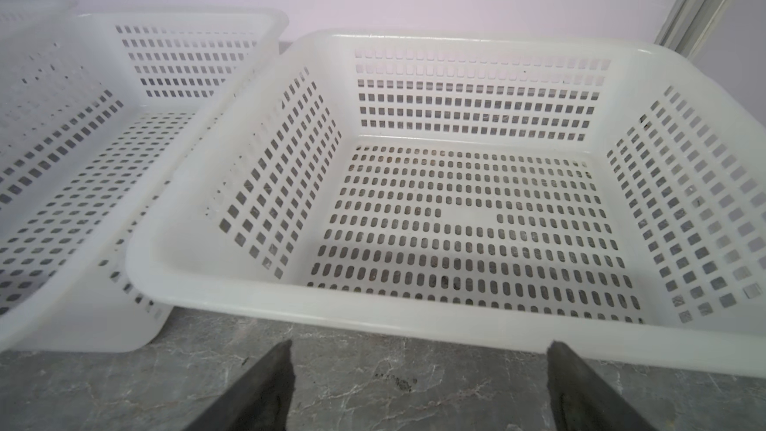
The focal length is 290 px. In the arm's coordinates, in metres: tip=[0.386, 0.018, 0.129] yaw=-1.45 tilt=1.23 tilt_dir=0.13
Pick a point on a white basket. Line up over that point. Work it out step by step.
White basket: pixel (590, 187)
Where the gripper would land: (420, 421)
Error right in the image ≈ 0.169 m
Error up in the image ≈ 0.171 m
Image right, in the arm's axes = (cos(yaw), sin(yaw)) = (cos(-1.45), sin(-1.45)) = (0.121, -0.993)
Image up, in the arm's axes = (-sin(yaw), cos(yaw)) = (0.993, 0.121)
Move = error right × image right + error up × image up = 0.169 × (0.121, -0.993) + 0.171 × (0.993, 0.121) = (0.190, -0.147) m
Target = tip + move = (0.386, 0.018) + (0.190, -0.147) = (0.576, -0.129) m
Length of the move = √(0.190² + (-0.147)²) = 0.240 m
Lined up before the move (within 0.02 m)? 0.240 ≥ 0.02, so no
